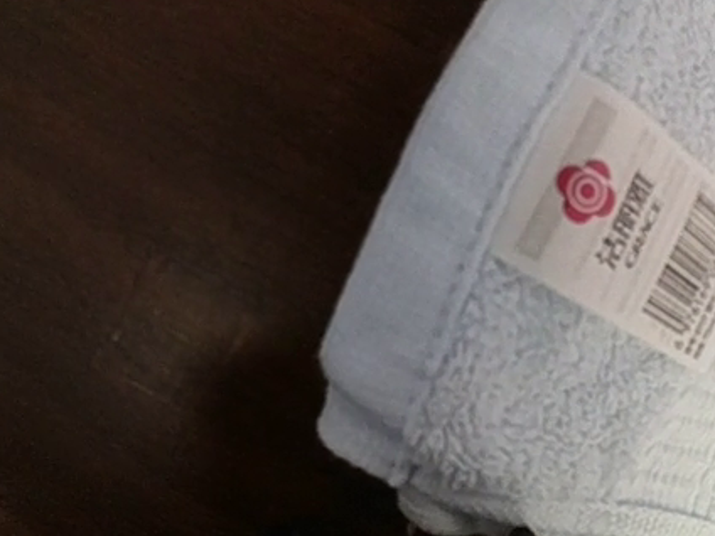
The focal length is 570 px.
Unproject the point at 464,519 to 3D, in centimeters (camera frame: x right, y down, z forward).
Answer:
(1.8, 4.4, 9.1)

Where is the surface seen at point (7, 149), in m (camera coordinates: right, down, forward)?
(-0.061, -0.020, 0.085)

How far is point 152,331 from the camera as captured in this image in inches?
3.57

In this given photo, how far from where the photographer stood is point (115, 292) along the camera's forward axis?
3.53 inches

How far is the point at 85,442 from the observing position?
0.310 feet

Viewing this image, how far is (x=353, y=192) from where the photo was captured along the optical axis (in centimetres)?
8.8

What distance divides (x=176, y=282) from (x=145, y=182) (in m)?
0.017

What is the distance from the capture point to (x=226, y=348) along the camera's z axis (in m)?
0.092

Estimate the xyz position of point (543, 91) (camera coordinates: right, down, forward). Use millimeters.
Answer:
(27, -26, 77)

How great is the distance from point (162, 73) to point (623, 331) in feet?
0.280

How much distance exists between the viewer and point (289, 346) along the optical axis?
0.301 feet

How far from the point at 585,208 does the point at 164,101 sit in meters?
0.068

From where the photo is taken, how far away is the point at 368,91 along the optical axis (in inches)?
3.36

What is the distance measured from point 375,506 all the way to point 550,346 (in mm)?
43

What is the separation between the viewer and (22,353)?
3.60 inches

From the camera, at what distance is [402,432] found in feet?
0.275

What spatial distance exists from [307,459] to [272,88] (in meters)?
0.062

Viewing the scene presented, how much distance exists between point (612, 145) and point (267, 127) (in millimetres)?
53
